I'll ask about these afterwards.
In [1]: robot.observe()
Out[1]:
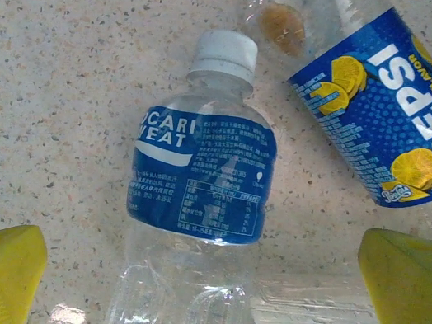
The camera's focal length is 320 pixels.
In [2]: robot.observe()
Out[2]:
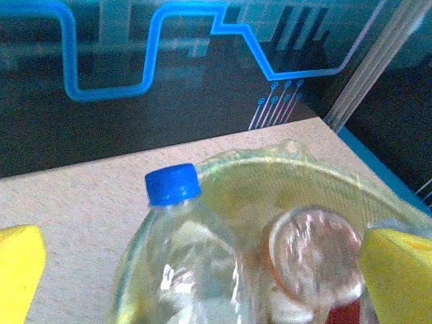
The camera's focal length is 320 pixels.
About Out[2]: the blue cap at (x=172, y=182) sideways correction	16 mm to the left.
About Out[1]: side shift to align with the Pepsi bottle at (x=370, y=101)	71 mm to the right.
